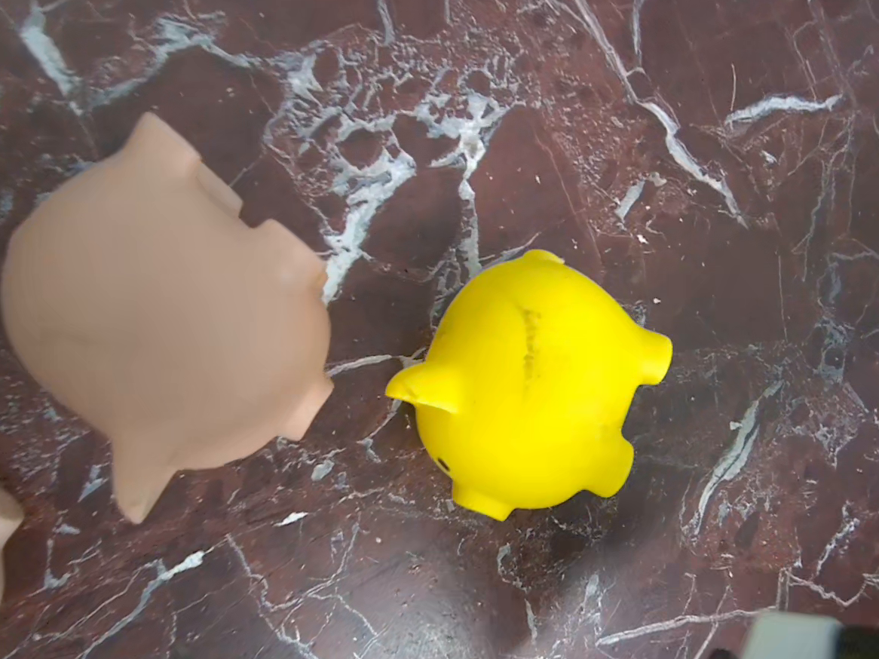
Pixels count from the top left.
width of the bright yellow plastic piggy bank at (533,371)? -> That'd be about 104 millimeters.
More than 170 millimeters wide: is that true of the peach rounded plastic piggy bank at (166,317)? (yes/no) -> no
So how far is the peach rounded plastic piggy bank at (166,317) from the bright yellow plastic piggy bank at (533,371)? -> Roughly 134 millimeters.
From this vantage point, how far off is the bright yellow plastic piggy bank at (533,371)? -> 208 millimeters.
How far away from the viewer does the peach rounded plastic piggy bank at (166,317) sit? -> Maybe 163 millimeters.
